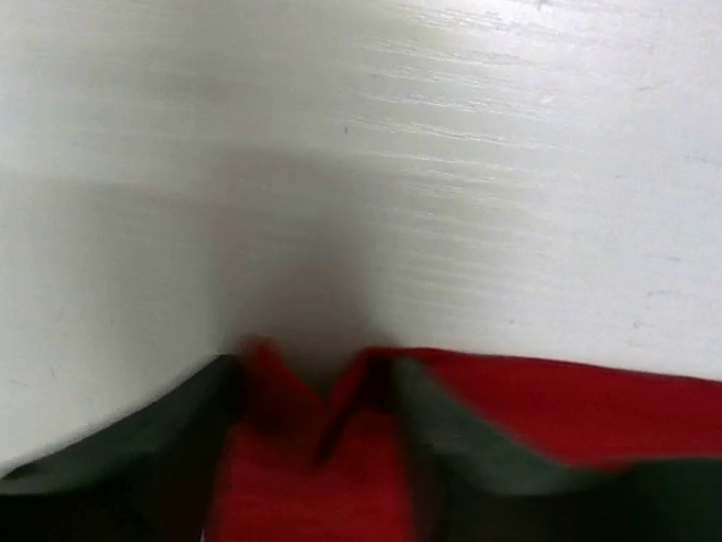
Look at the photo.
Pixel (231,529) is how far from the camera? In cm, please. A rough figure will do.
15
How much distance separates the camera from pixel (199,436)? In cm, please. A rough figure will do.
10
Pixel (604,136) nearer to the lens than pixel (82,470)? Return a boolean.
false
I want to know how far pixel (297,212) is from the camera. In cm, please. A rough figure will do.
12
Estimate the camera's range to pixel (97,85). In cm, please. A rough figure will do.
11
